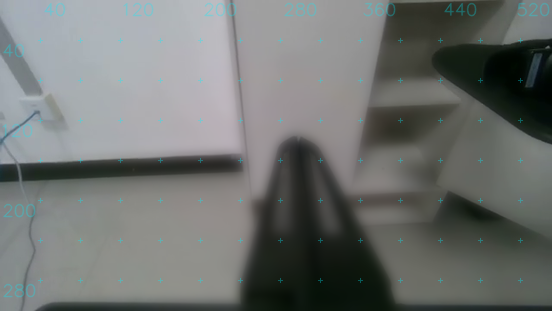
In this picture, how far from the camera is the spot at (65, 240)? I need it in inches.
26.1 inches
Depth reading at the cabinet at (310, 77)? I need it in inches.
17.1 inches
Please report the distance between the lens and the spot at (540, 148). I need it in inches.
17.2 inches
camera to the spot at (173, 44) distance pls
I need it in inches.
24.1 inches
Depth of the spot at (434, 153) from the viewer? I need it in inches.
24.0 inches
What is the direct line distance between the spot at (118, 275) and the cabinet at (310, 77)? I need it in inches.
22.2 inches
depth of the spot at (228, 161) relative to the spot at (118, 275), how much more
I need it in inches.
7.4 inches
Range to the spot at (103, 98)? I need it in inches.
26.6 inches
